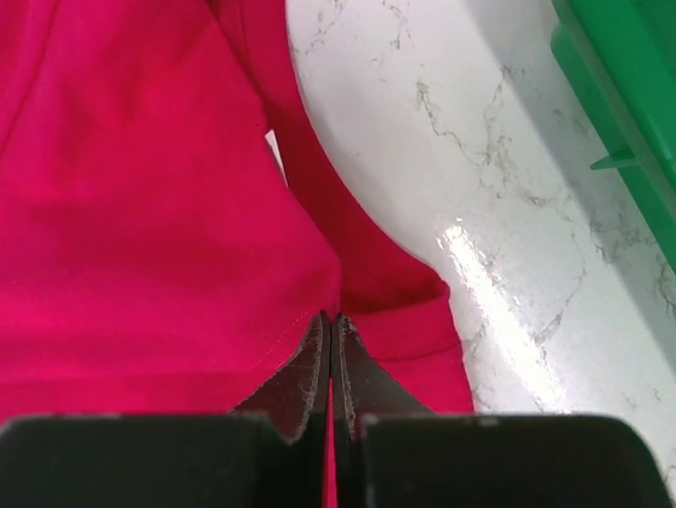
whether the point at <261, 210> is farther from the viewer than the point at <268, 408> -> Yes.
Estimate the distance from the camera to the point at <148, 90>. I need it in cm. Leave out the unit. -> 18.0
The point at <157, 346> — depth in cm? Leave out the unit. -> 18.6
Check: the point at <628, 345> nearer than 7 centimeters to camera? -> No.
camera to the point at <524, 484> distance pls
I need it in cm. Leave out the unit. -> 3.1
Along the viewing direction, how far away is the point at <348, 198> in cm? Leave out the unit. -> 18.4
Report the point-to-point distance between the point at <148, 90> and the point at <157, 346>. I need it in cm. Leave out the unit. -> 9.9
